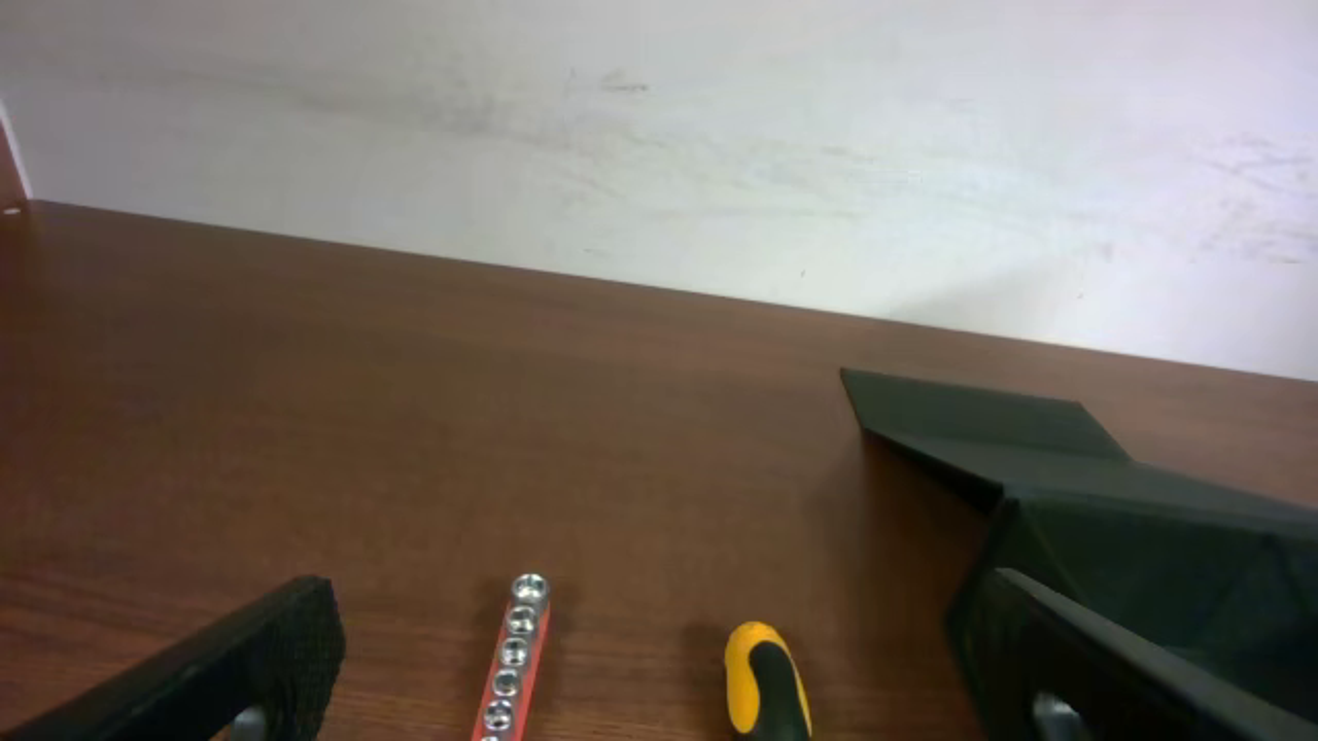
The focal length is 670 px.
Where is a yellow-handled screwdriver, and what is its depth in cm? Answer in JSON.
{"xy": [767, 690], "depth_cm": 24.3}
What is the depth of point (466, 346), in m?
0.482
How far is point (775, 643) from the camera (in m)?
0.262
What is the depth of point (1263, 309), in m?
0.638
